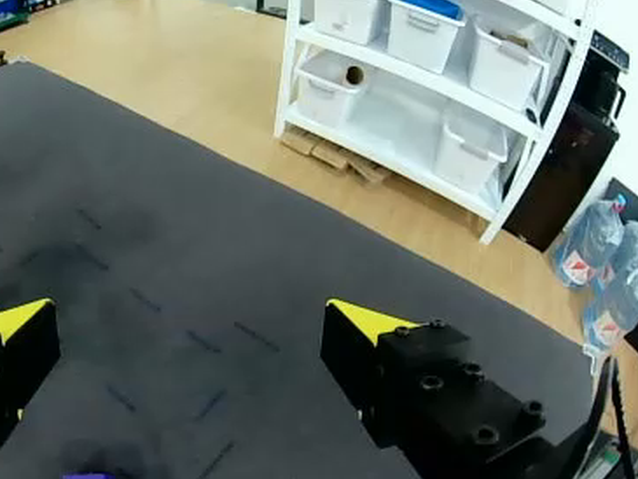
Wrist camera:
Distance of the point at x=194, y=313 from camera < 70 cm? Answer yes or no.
yes

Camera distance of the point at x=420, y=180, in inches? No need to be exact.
58 in

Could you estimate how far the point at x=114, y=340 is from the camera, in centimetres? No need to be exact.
27 cm

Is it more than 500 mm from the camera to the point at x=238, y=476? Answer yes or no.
no

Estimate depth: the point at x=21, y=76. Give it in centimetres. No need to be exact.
49 cm

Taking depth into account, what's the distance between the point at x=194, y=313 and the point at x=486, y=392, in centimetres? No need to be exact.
28 cm

